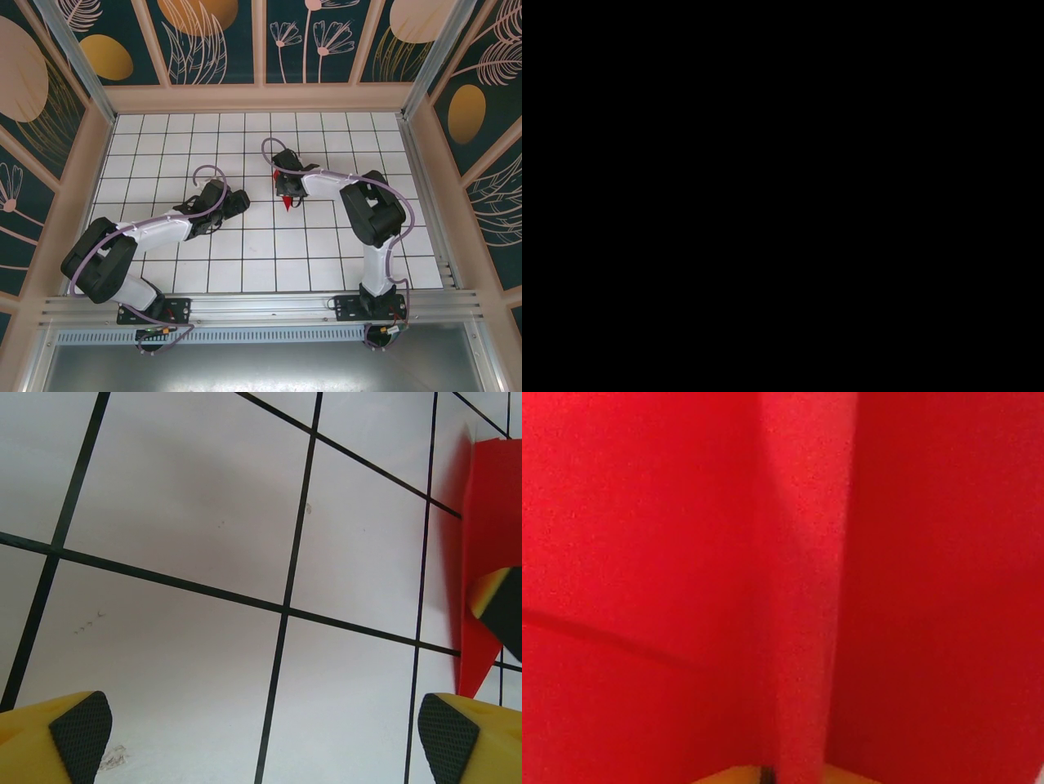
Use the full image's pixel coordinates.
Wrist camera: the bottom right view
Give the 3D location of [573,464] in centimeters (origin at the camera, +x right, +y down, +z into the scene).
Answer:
(-3.4, -2.0, 9.5)

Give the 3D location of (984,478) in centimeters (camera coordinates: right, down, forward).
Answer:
(3.2, -1.7, 9.3)

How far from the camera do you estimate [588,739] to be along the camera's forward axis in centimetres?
9.7

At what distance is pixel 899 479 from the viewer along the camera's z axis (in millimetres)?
94

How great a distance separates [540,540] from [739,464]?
0.04 metres

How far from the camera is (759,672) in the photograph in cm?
9.6

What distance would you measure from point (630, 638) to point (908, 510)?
0.05 m

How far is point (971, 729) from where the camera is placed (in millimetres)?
95

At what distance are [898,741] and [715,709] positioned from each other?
0.098 feet

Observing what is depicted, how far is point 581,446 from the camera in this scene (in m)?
0.10

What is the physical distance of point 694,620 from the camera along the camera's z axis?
0.10 m

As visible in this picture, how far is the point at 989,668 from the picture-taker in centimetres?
9.5

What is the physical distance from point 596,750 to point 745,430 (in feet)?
0.19

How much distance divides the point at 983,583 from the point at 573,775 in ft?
0.24

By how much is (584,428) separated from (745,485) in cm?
2.8

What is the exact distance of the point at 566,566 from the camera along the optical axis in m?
0.10

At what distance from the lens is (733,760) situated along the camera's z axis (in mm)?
97

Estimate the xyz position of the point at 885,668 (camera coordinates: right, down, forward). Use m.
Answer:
(0.016, 0.013, 0.095)
